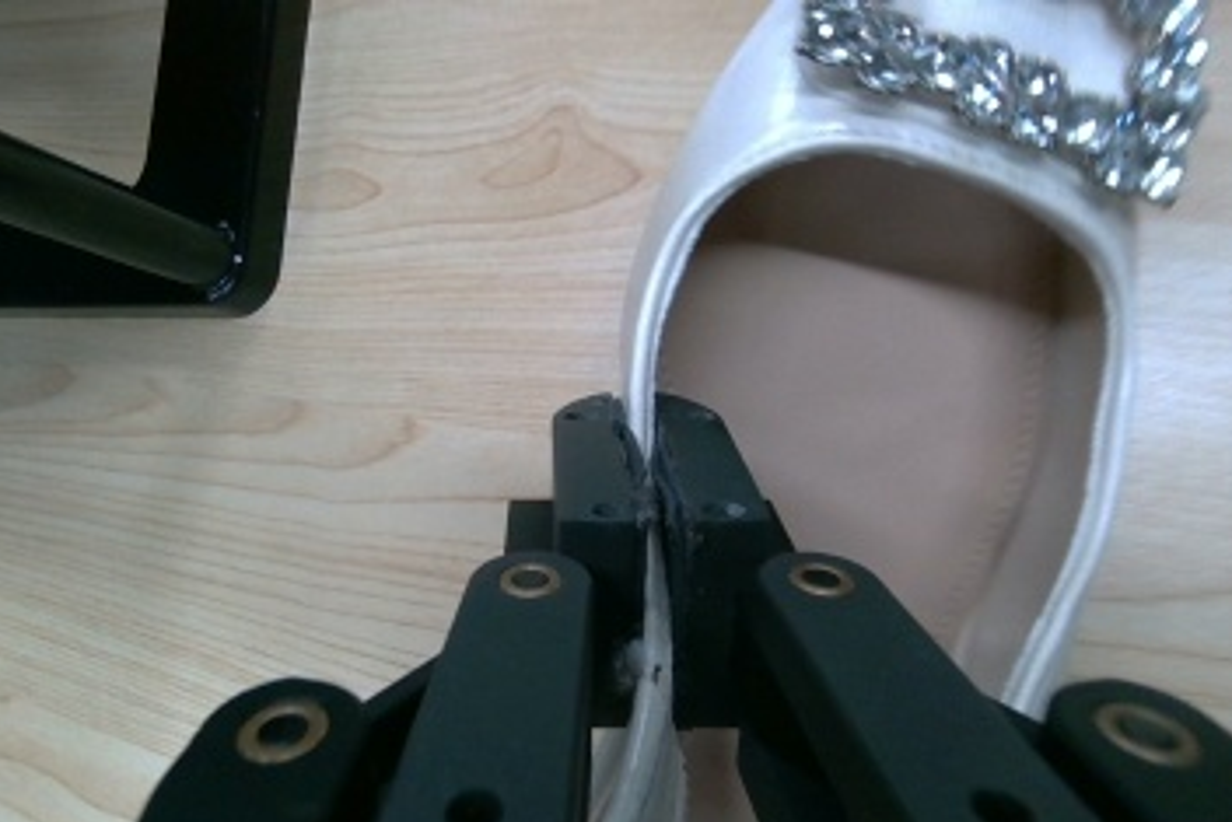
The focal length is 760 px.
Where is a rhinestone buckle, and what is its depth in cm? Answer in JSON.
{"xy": [1125, 134], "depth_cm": 9.5}
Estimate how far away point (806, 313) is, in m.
0.147
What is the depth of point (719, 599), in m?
0.080
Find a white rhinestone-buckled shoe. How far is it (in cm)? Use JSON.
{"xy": [883, 295], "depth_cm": 14.0}
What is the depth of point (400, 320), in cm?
18.4
